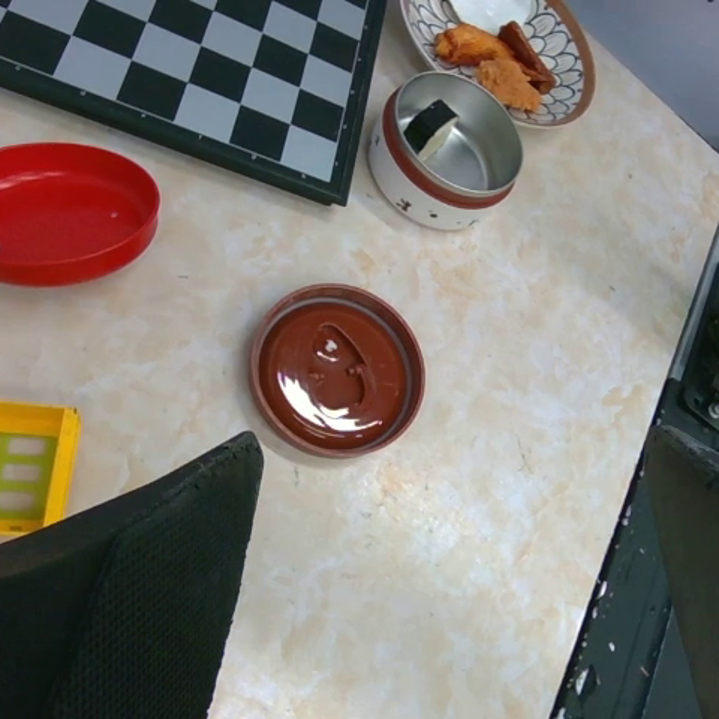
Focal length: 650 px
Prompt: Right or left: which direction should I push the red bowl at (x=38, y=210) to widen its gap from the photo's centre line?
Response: left

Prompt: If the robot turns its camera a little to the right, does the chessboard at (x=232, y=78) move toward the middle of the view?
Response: no

